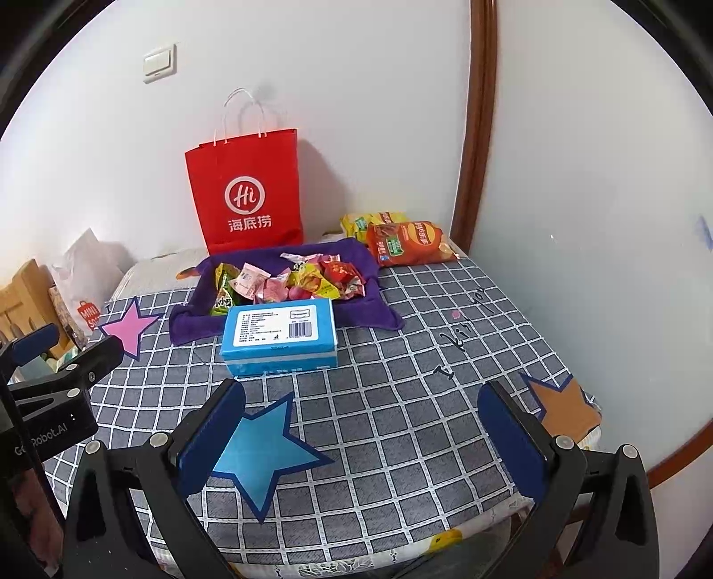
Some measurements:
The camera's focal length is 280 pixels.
Operator: Which has the shorter real-world length, the red paper bag near (243, 179) or the blue box near (288, 336)?
Robot: The blue box
Operator: To reach the red paper bag near (243, 179), which way would the brown star near (568, 413) need to slide across the image, right or left?
Robot: Left
Operator: Would carrying the red paper bag near (243, 179) to the brown star near (568, 413) move it farther from the camera or closer to the camera?
Robot: Closer
Operator: right or left: where does the orange chip bag near (412, 242) have to go to get to the brown star near (568, 413)?
Robot: Right
Operator: To reach the purple cloth near (189, 322), does the brown star near (568, 413) need to go left or right, judging by the image?
Robot: Left
Operator: Left or right: which way does the blue box near (288, 336) travel to reach the orange chip bag near (412, 242) in this shot?
Robot: Right
Operator: Moving the blue box near (288, 336) so it sits at the orange chip bag near (412, 242): farther from the camera, or closer to the camera?
Robot: Farther
Operator: With respect to the picture, does the brown star near (568, 413) head down or up to reach the red paper bag near (243, 179)?
Robot: Up
